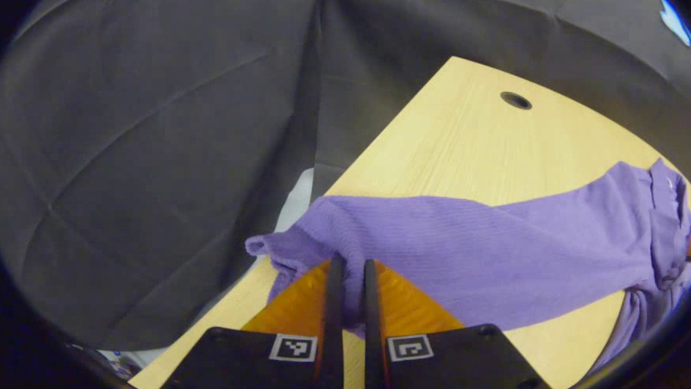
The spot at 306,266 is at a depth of 5.7 inches.
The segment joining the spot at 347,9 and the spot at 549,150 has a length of 26.7 inches.
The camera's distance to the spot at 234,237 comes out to 26.1 inches.
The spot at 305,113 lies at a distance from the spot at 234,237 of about 19.1 inches.
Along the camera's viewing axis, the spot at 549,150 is 9.9 inches out.
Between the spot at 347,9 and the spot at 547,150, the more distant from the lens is the spot at 347,9.
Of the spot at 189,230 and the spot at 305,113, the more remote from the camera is the spot at 305,113.
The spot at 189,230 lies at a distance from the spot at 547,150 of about 27.5 inches.
